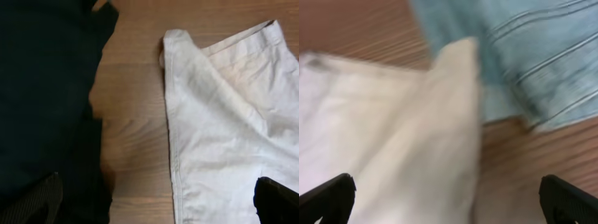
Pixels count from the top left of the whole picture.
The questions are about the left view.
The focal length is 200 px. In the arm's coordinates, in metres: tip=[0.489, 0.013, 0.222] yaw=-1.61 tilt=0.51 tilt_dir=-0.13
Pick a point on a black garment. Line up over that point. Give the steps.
Black garment: pixel (21, 93)
Spot straight below the gripper: (151, 141)
Gap right in the picture ≈ -0.188 m
Gap up in the picture ≈ 0.069 m
Picture right, in the arm's axes = (cos(yaw), sin(yaw)) = (cos(-1.61), sin(-1.61)) = (-0.039, -0.999)
Picture up, in the arm's axes = (-sin(yaw), cos(yaw)) = (0.999, -0.039)
Move = gap right · picture right + gap up · picture up = -0.188 · (-0.039, -0.999) + 0.069 · (0.999, -0.039) = (0.076, 0.185) m
New position = tip + move = (0.489, 0.013) + (0.076, 0.185) = (0.565, 0.198) m
Distance to move = √(0.076² + 0.185²) = 0.200 m
Lined up to begin with (within 0.02 m)? 0.200 ≥ 0.02, so no
